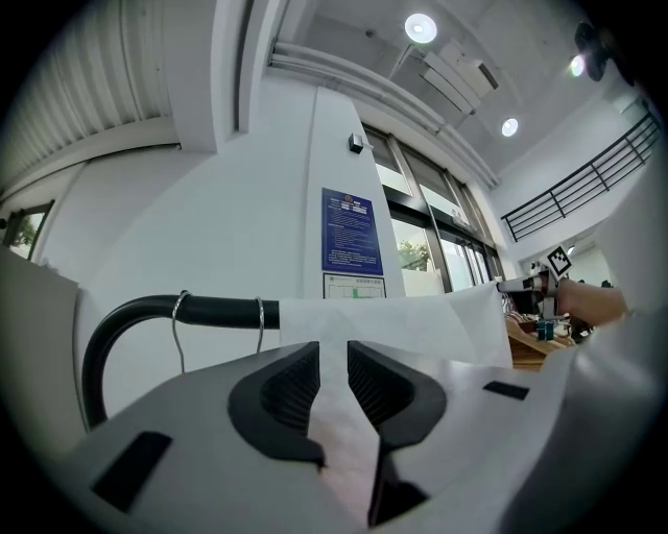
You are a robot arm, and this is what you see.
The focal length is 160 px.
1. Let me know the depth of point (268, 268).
55.1 centimeters
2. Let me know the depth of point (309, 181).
76.0 centimeters
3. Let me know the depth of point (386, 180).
179.9 centimeters
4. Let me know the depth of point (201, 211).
52.1 centimeters
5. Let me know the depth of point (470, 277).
175.3 centimeters
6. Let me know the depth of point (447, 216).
182.8 centimeters
